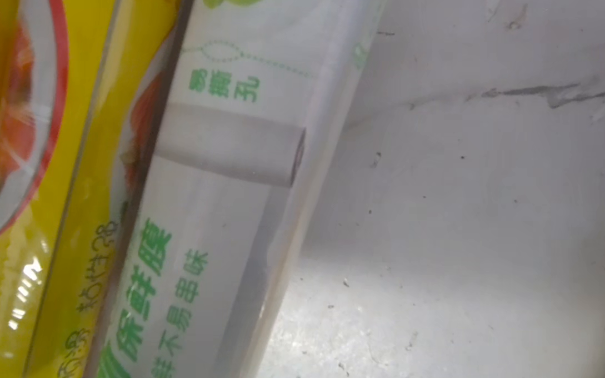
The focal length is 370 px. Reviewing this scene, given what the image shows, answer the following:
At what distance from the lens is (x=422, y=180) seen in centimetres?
14.4

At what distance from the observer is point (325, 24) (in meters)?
0.085

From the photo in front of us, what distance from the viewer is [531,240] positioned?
0.509 ft

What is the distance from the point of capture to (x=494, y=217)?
151 mm

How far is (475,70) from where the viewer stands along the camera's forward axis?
140 millimetres

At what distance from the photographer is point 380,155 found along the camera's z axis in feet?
0.457

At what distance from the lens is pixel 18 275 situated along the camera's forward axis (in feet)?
0.280

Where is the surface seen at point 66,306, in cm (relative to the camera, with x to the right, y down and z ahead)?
(-6.5, 3.0, 9.3)

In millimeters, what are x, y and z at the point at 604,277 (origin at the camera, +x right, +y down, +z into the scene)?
(112, 32, 163)

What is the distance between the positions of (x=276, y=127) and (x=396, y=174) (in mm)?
68

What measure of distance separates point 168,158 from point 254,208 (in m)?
0.025

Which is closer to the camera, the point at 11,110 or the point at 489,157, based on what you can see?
the point at 11,110

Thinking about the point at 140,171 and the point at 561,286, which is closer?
the point at 140,171

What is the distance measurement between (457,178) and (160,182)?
4.16 inches

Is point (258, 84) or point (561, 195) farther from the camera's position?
point (561, 195)

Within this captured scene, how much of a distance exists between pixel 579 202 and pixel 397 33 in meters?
0.090

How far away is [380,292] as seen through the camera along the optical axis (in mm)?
149

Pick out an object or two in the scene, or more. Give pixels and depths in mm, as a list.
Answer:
- white roll (222, 211): 87 mm
